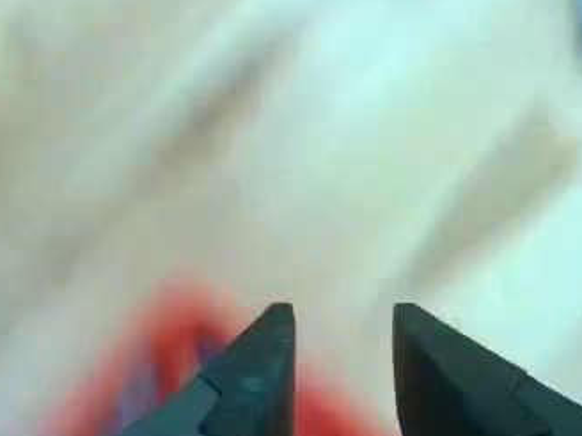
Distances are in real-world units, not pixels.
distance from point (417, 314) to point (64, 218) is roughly 14.1 cm
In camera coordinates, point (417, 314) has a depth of 9.8 cm.
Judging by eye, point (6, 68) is 18.9 cm from the camera.
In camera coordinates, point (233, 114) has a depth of 20.5 cm.
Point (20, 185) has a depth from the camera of 19.3 cm.
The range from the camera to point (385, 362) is 22.5 cm.
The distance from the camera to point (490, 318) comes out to 23.3 cm.
